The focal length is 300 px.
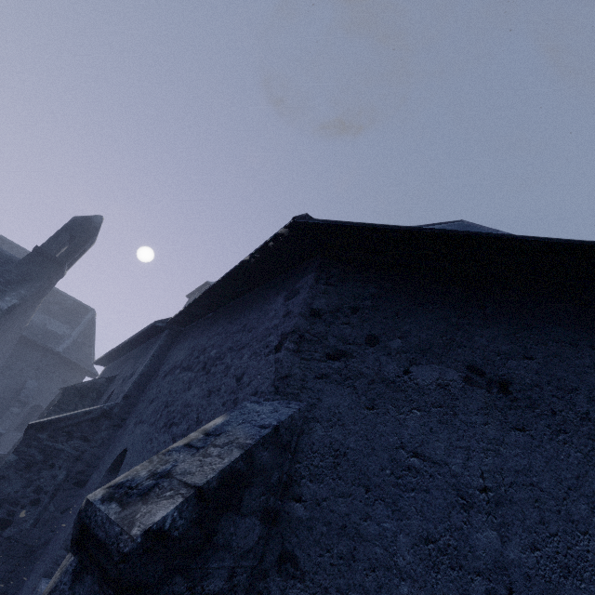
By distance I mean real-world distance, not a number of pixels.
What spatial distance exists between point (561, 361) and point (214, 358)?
4509 mm

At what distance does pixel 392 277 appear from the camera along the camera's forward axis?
375 centimetres

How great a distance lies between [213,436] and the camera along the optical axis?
8.10ft

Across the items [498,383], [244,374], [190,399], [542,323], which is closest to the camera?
[498,383]

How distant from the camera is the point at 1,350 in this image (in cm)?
1397

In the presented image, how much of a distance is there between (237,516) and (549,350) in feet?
10.3

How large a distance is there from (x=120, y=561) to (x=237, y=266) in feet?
12.6

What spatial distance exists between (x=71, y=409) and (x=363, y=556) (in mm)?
11313

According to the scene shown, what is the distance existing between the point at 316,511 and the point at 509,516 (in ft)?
4.72

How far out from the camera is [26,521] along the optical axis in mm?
5824

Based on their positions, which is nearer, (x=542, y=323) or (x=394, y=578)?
(x=394, y=578)

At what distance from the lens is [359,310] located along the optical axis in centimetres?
354

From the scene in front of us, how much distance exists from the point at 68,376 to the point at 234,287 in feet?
75.3

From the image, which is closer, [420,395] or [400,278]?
[420,395]

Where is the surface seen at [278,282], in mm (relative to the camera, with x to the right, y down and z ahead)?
(-314, -252, 4895)

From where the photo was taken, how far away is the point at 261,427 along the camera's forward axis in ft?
8.20

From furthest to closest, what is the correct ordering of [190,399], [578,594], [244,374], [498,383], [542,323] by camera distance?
[190,399] > [244,374] > [542,323] > [498,383] > [578,594]

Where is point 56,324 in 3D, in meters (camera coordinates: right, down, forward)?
(-17.68, 2.01, 21.80)

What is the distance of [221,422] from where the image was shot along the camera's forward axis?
271 centimetres

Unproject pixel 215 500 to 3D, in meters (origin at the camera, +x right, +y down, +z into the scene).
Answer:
(-0.53, 1.32, 1.93)

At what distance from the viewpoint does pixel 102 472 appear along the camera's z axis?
6004 millimetres

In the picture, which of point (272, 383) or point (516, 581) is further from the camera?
point (272, 383)

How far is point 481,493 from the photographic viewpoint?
2.32m
